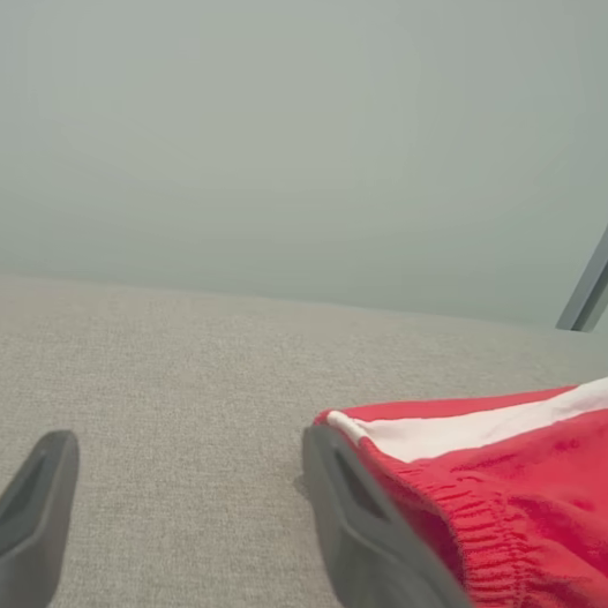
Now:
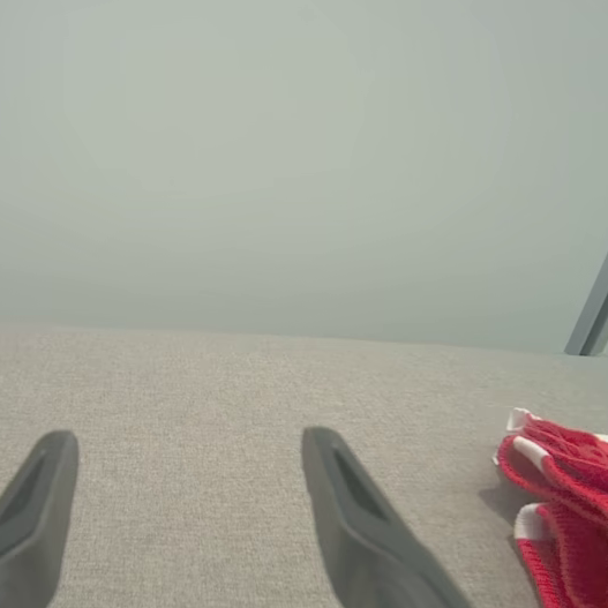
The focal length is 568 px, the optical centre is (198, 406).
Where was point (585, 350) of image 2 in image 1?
[576, 326]
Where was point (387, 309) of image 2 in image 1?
[379, 277]
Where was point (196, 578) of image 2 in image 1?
[166, 551]
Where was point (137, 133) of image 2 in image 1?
[125, 76]
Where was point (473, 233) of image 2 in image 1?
[472, 200]
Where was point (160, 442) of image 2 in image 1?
[135, 404]
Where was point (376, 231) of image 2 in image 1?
[372, 193]
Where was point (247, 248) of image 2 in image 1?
[237, 206]
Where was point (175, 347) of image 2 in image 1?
[157, 305]
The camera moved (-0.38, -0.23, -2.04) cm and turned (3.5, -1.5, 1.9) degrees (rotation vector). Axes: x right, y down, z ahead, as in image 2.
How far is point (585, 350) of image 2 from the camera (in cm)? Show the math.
Same point in image 1: (576, 326)
Lens distortion: too large to triangulate
Estimated depth ~ 82.7 cm
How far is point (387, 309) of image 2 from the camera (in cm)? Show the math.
Same point in image 1: (379, 277)
Lens distortion: small
Without the rotation = (379, 277) rotated by (-3.5, 1.5, -1.9) degrees = (389, 306)
Disparity in y = 306 - 309 = -3 px, too small to triangulate
Estimated depth ~ 78.3 cm
